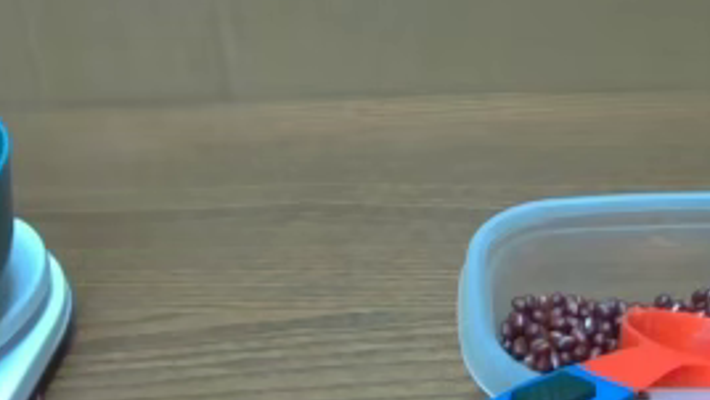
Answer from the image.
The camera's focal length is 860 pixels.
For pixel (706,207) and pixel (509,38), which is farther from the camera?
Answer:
pixel (509,38)
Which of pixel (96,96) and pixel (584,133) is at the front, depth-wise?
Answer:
pixel (584,133)
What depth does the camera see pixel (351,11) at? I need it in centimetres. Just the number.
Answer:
60.7
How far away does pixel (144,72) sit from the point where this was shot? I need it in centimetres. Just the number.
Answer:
64.9
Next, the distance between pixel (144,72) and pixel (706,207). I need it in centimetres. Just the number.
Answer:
44.2
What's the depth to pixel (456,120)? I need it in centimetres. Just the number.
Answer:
58.7
